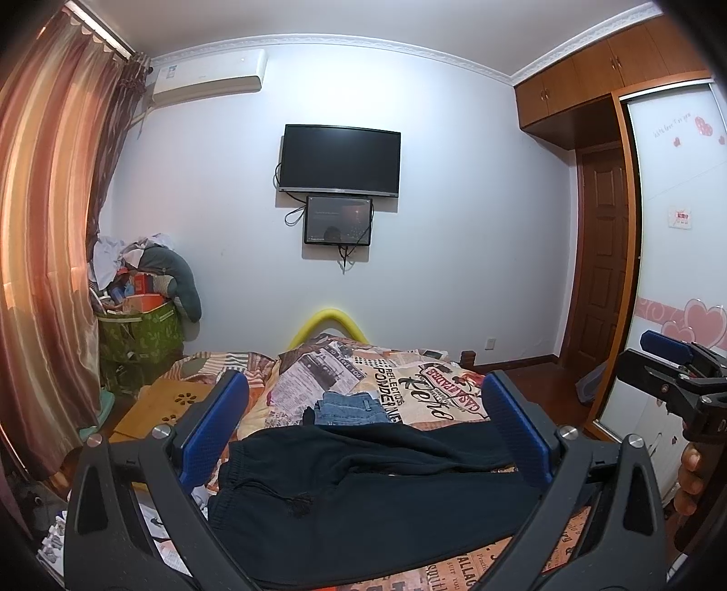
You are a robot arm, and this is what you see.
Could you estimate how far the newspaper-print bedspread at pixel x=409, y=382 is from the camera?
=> Around 0.890 m.
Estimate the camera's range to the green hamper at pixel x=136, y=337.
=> 1.134 m from the camera.
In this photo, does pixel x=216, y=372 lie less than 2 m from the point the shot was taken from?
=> yes
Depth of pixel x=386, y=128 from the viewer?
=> Around 1.584 m.
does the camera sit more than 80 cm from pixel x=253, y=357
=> yes
